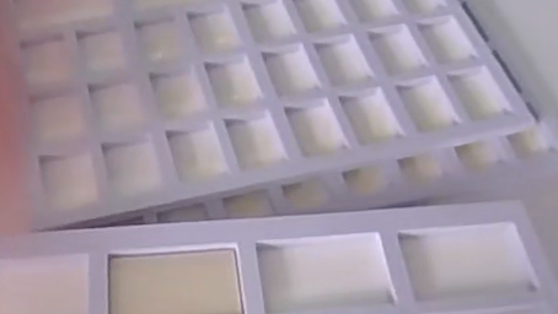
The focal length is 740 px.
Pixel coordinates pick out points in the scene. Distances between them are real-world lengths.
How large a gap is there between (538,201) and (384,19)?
0.741 feet

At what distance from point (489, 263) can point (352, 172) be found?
0.437ft

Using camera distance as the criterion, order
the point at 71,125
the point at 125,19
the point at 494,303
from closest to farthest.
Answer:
1. the point at 494,303
2. the point at 71,125
3. the point at 125,19

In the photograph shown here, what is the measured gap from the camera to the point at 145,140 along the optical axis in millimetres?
597

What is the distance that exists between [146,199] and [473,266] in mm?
247

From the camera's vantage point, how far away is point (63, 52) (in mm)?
636

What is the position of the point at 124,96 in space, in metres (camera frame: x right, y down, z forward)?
(-0.131, -0.052, 0.620)

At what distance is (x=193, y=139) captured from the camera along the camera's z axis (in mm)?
602

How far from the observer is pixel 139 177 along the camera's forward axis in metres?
0.578

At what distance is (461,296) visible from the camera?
1.727 feet

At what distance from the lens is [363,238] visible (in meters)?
0.543

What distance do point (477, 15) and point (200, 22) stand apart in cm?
26.8

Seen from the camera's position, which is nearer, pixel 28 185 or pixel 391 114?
pixel 28 185

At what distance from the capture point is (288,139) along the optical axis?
0.614 meters

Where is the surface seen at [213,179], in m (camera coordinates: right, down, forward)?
(-0.052, 0.018, 0.582)

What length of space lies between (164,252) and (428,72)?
0.299 metres

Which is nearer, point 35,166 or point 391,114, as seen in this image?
point 35,166

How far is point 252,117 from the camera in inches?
24.66

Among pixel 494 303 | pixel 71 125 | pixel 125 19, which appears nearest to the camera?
pixel 494 303

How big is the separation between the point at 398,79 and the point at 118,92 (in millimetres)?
246

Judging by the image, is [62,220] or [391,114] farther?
[391,114]

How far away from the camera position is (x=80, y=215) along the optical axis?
55.3cm

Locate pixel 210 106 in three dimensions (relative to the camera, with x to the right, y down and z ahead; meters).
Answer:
(-0.058, -0.043, 0.622)
